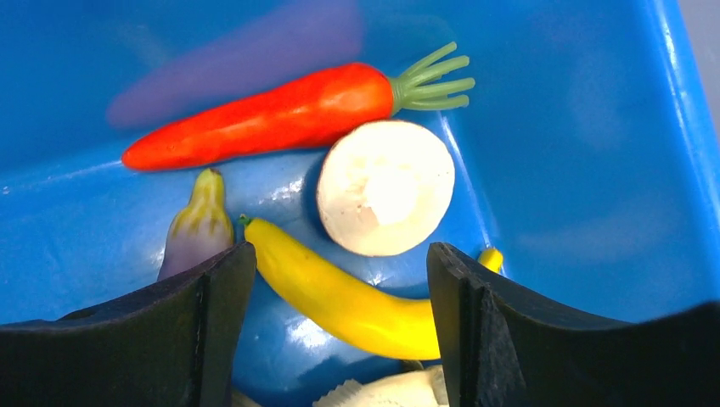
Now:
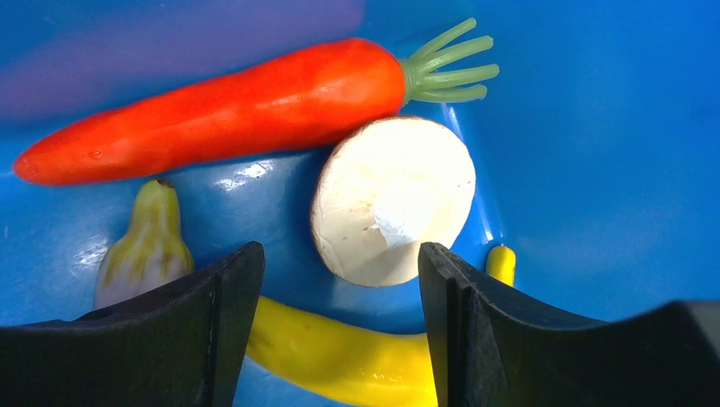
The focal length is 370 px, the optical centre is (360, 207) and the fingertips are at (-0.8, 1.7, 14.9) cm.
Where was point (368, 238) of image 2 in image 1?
[362, 214]
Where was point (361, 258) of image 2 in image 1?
[357, 230]
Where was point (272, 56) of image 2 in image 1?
[292, 78]
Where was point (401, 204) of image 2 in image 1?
[388, 189]
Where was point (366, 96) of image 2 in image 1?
[360, 105]
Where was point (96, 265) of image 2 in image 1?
[168, 224]
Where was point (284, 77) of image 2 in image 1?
[298, 93]
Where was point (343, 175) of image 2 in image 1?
[339, 165]
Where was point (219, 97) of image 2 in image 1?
[252, 109]
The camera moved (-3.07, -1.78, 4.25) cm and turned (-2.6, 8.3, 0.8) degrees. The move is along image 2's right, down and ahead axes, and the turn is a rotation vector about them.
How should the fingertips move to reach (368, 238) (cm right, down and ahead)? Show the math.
Match in image 1: (362, 214)
Lens distortion: small
Without the rotation = (362, 214) rotated by (2.6, -8.3, -0.8) degrees = (308, 198)
Disparity in x = 308 − 368 = -60 px
Pixels from centre = 308 − 360 = -52 px
Depth = (focal length × move right − pixels from centre × move ahead) / disparity = (370 × (-3.07) − (-52) × 4.25) / (-60) = (-1135.9 − (-221)) / (-60) = -914.9 / (-60) = 15.2 cm
Right of the camera = (x − centre x) × depth / focal length = (368 − 360) × 15.2 / 370 = 0.3 cm
Down from the camera = (y − centre y) × depth / focal length = (238 − 207) × 15.2 / 370 = 1.3 cm
From the fingertips = (right, down, depth) − fingertips = (0.3, 1.3, 15.2) − (-0.8, 1.7, 14.9) = (1.1, -0.4, 0.3) cm
Between the fingers? maybe
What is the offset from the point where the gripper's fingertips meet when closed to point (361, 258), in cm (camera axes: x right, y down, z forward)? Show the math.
Match in image 1: (357, 230)
Lens distortion: small
Without the rotation = (357, 230) rotated by (2.6, -8.3, -0.8) degrees = (303, 214)
Disparity in x = 303 − 361 = -58 px
Pixels from centre = 303 − 360 = -57 px
Depth = (focal length × move right − pixels from centre × move ahead) / disparity = (370 × (-3.07) − (-57) × 4.25) / (-58) = (-1135.9 − (-242.25)) / (-58) = -893.65 / (-58) = 15.4 cm
Right of the camera = (x − centre x) × depth / focal length = (361 − 360) × 15.4 / 370 = 0.0 cm
Down from the camera = (y − centre y) × depth / focal length = (258 − 207) × 15.4 / 370 = 2.1 cm
From the fingertips = (right, down, depth) − fingertips = (0.0, 2.1, 15.4) − (-0.8, 1.7, 14.9) = (0.8, 0.4, 0.5) cm
Between the fingers? yes
